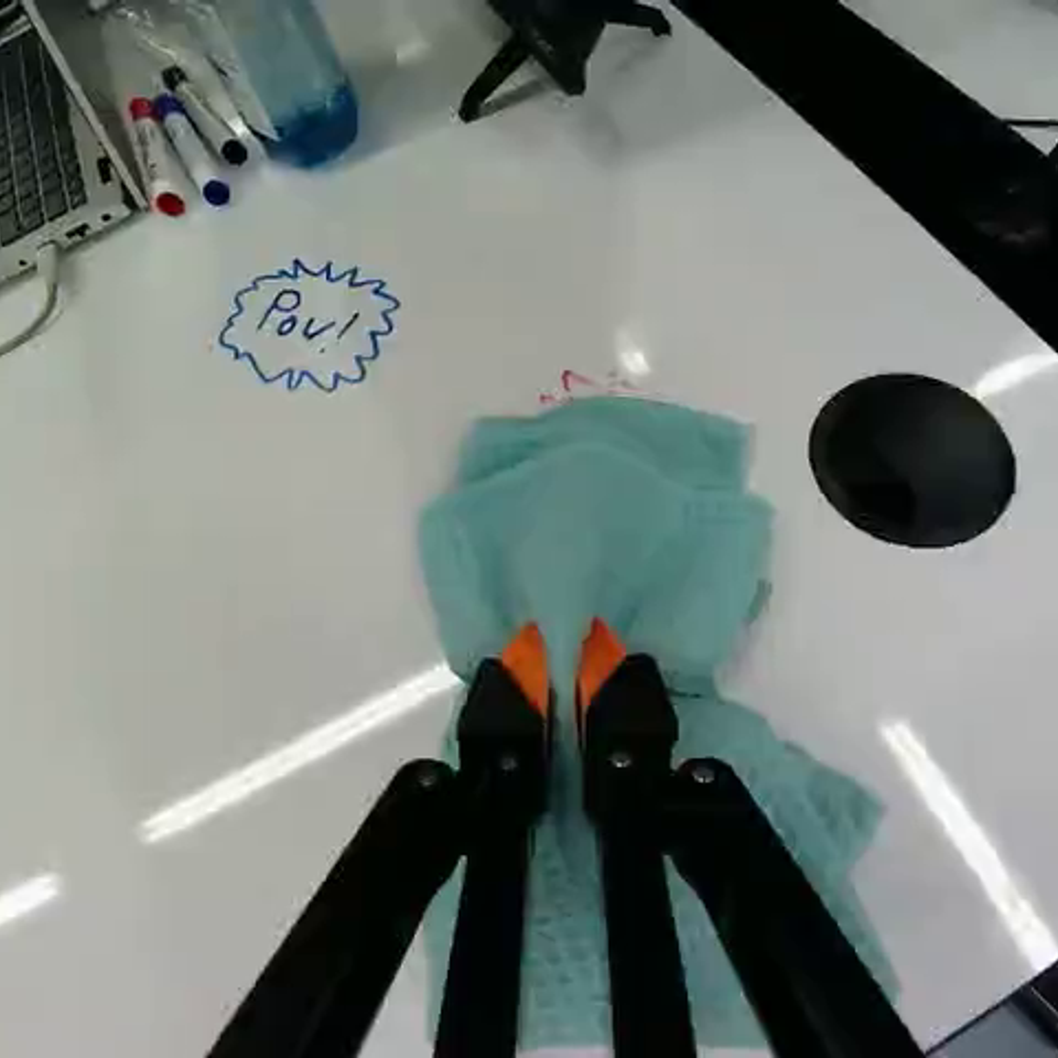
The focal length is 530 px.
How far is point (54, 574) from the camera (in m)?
0.275
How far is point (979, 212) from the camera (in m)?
0.293
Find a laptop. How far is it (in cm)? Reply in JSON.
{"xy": [14, 153], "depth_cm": 36.9}
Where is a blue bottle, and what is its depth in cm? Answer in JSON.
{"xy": [285, 87], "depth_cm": 30.4}
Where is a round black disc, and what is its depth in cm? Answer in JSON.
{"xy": [915, 457], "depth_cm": 24.5}
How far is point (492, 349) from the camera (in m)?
0.290
